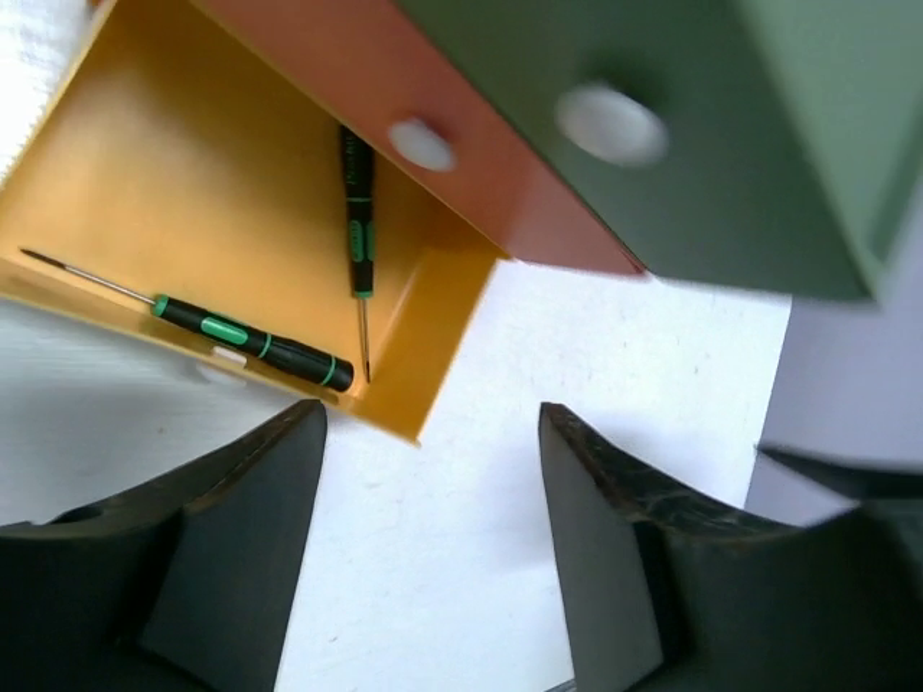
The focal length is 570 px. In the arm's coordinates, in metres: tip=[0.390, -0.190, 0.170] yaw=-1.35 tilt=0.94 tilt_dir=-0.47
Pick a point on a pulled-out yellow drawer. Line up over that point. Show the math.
Pulled-out yellow drawer: at (178, 173)
Going straight down, the gripper lands at: (238, 339)
Offset right in the picture ~ -0.016 m
Offset up in the picture ~ 0.072 m
Picture right, in the arm's axes = (cos(yaw), sin(yaw)) = (cos(-1.35), sin(-1.35)) = (0.219, -0.976)
Picture up, in the arm's axes = (-sin(yaw), cos(yaw)) = (0.976, 0.219)
Move = offset right * picture right + offset up * picture up = -0.016 * (0.219, -0.976) + 0.072 * (0.976, 0.219) = (0.067, 0.031) m
New position = tip + move = (0.390, -0.190) + (0.067, 0.031) = (0.457, -0.159) m
Distance to move = sqrt(0.067**2 + 0.031**2) = 0.074 m
Lined up to begin with (within 0.02 m)? 0.074 >= 0.02, so no
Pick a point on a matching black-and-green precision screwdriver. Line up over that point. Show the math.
Matching black-and-green precision screwdriver: at (290, 356)
Going straight down, the gripper lands at: (238, 339)
Offset right in the picture ~ 0.024 m
Offset up in the picture ~ -0.012 m
Picture right, in the arm's axes = (cos(yaw), sin(yaw)) = (cos(-1.35), sin(-1.35)) = (0.219, -0.976)
Picture up, in the arm's axes = (-sin(yaw), cos(yaw)) = (0.976, 0.219)
Move = offset right * picture right + offset up * picture up = 0.024 * (0.219, -0.976) + (-0.012) * (0.976, 0.219) = (-0.006, -0.026) m
New position = tip + move = (0.390, -0.190) + (-0.006, -0.026) = (0.384, -0.216) m
Distance to move = sqrt((-0.006)**2 + (-0.026)**2) = 0.027 m
Lined up to begin with (within 0.02 m)? 0.027 >= 0.02, so no
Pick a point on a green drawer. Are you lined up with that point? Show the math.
Green drawer: at (786, 101)
Going straight down, the gripper lands at: (238, 339)
Offset right in the picture ~ 0.032 m
Offset up in the picture ~ 0.072 m
Picture right, in the arm's axes = (cos(yaw), sin(yaw)) = (cos(-1.35), sin(-1.35)) = (0.219, -0.976)
Picture up, in the arm's axes = (-sin(yaw), cos(yaw)) = (0.976, 0.219)
Move = offset right * picture right + offset up * picture up = 0.032 * (0.219, -0.976) + 0.072 * (0.976, 0.219) = (0.077, -0.015) m
New position = tip + move = (0.390, -0.190) + (0.077, -0.015) = (0.467, -0.205) m
Distance to move = sqrt(0.077**2 + (-0.015)**2) = 0.078 m
Lined up (within 0.02 m)? 0.078 >= 0.02, so no
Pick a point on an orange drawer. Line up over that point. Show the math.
Orange drawer: at (354, 56)
Going straight down, the gripper lands at: (238, 339)
Offset right in the picture ~ 0.001 m
Offset up in the picture ~ 0.095 m
Picture right, in the arm's axes = (cos(yaw), sin(yaw)) = (cos(-1.35), sin(-1.35)) = (0.219, -0.976)
Picture up, in the arm's axes = (-sin(yaw), cos(yaw)) = (0.976, 0.219)
Move = offset right * picture right + offset up * picture up = 0.001 * (0.219, -0.976) + 0.095 * (0.976, 0.219) = (0.093, 0.020) m
New position = tip + move = (0.390, -0.190) + (0.093, 0.020) = (0.483, -0.170) m
Distance to move = sqrt(0.093**2 + 0.020**2) = 0.095 m
Lined up to begin with (within 0.02 m)? 0.095 >= 0.02, so no
